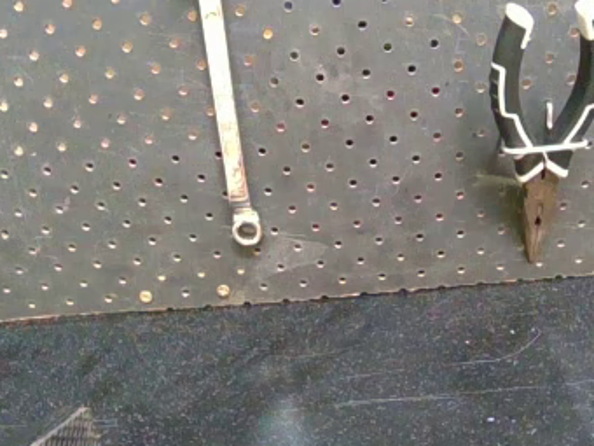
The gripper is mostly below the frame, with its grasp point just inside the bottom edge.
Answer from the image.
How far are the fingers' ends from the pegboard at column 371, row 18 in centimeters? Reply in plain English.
The separation between the fingertips and the pegboard at column 371, row 18 measures 25.9 cm.
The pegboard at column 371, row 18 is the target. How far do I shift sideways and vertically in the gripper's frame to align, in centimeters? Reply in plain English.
The alignment correction needed for the pegboard at column 371, row 18 in the tool frame is 1.0 cm left and 3.9 cm up.
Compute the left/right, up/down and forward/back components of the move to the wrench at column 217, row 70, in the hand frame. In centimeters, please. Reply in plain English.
In the end effector's own frame, reaching the wrench at column 217, row 70 takes a move of 9.4 cm left, 1.3 cm up and 24.2 cm forward.
